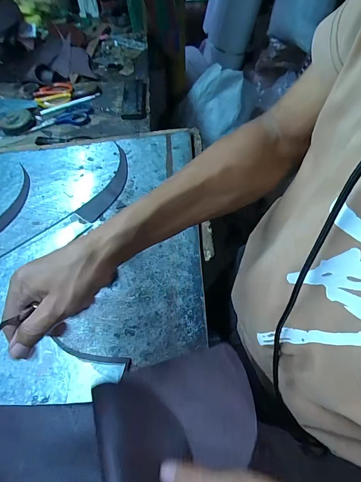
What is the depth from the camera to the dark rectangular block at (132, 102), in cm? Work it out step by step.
Edges: (133, 79), (133, 120)
Physical size parallel to the image plane ≈ 10.2 cm
Apparent size = 120 − 79 = 41 px
Focal length ≈ 300 px
Depth = focal length × physical size ÷ apparent size = 300 × 10.2 ÷ 41 = 74.6 cm
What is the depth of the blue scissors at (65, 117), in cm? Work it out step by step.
Edges: (31, 129), (93, 112)
Physical size parallel to the image plane ≈ 15.8 cm
Apparent size = √((93 − 31)² + (129 − 112)²) = 64 px
Depth = focal length × physical size ÷ apparent size = 300 × 15.8 ÷ 64 = 74.1 cm
